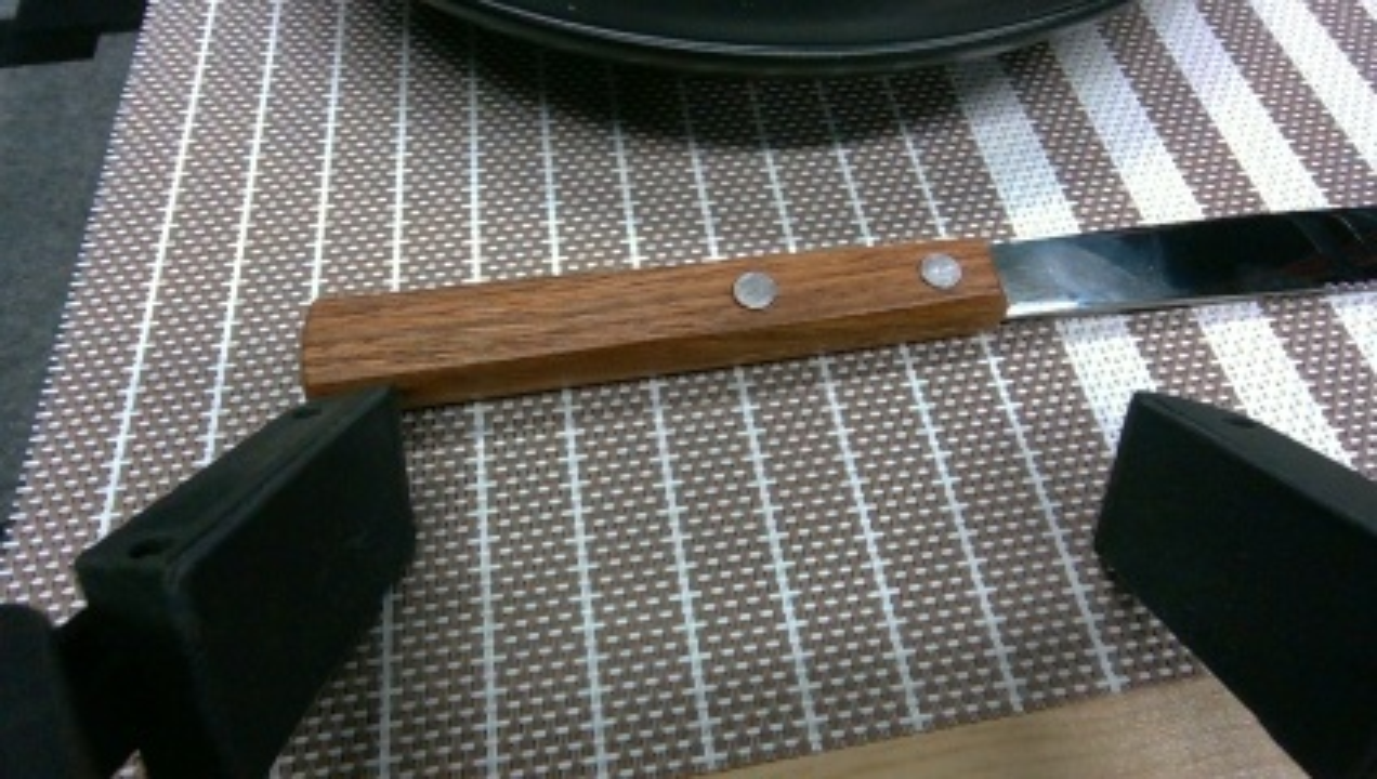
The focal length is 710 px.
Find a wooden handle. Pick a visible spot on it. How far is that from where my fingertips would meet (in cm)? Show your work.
Where the fingertips would meet: pixel (748, 436), depth ≈ 11.4 cm
Wooden handle: pixel (495, 339), depth ≈ 9.6 cm
Ahead = object depth - fingertip depth = 9.6 - 11.4 = -1.8 cm
Right of the fingertips ≈ -3.6 cm
Down from the fingertips ≈ -1.4 cm
Total distance = sqrt(ahead^2 + right^2 + down^2) = sqrt((-1.8)^2 + (-3.6)^2 + (-1.4)^2) = 4.3 cm
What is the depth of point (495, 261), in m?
0.117
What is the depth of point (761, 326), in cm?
9.9
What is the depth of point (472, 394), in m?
0.100
